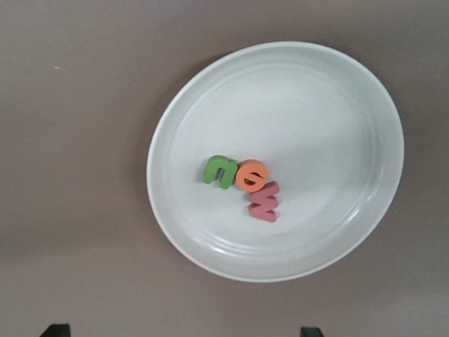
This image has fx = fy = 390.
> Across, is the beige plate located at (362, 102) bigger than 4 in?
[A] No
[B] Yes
[B] Yes
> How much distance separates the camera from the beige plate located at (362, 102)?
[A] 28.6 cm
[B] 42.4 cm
[A] 28.6 cm
